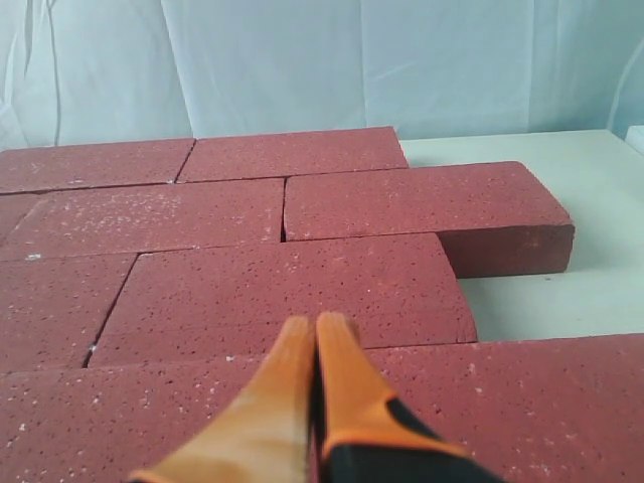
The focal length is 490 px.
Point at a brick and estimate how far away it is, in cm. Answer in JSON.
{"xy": [497, 220], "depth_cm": 40.2}
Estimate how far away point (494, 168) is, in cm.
48.1
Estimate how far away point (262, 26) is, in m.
0.632
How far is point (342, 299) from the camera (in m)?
0.331
